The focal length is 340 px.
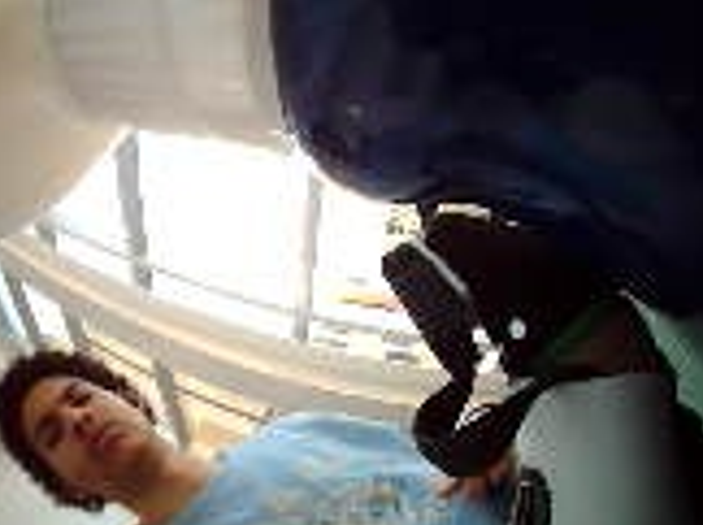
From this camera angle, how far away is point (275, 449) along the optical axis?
502 mm

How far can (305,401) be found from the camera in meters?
1.593

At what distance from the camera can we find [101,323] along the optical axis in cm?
160.3

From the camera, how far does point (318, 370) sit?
5.525 feet
